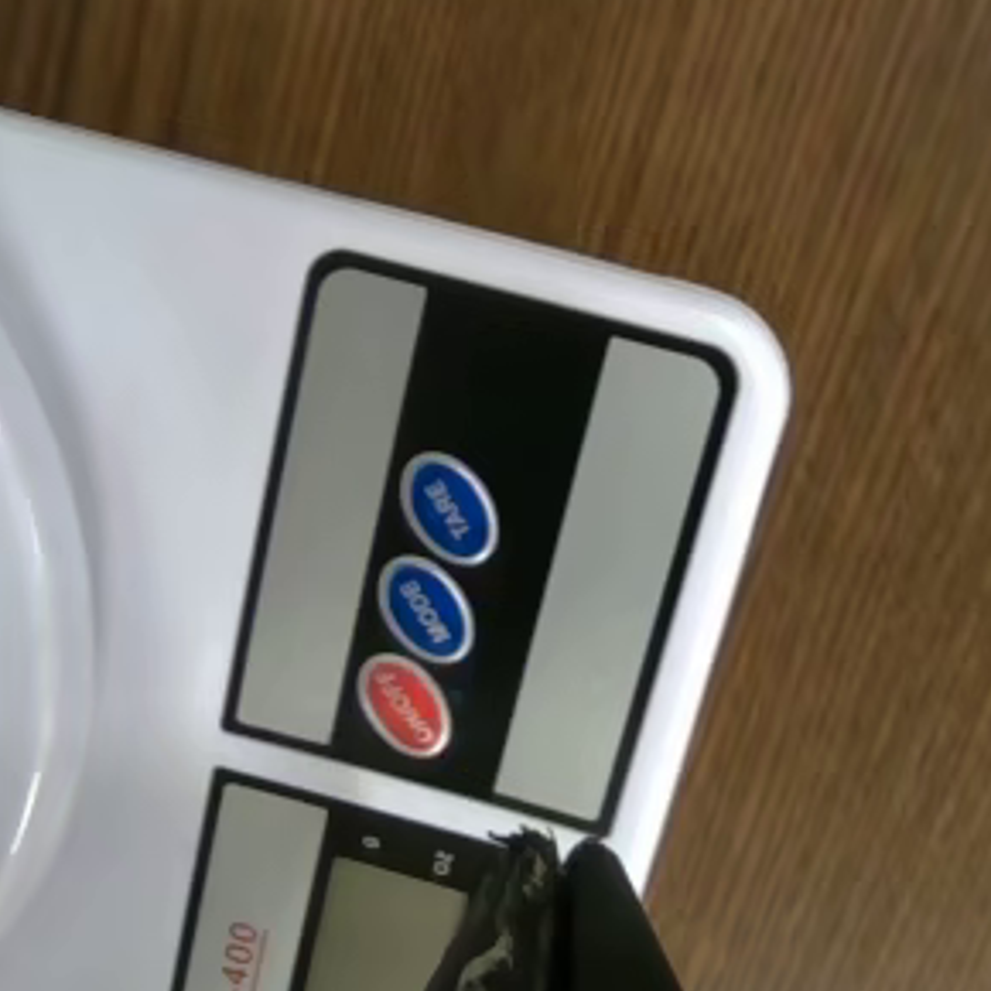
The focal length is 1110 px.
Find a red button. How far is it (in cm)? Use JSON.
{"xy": [398, 695], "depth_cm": 15.2}
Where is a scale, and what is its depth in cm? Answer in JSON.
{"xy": [391, 432], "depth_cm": 14.5}
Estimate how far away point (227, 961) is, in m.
0.164
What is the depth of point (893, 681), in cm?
15.6
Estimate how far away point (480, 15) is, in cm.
15.3
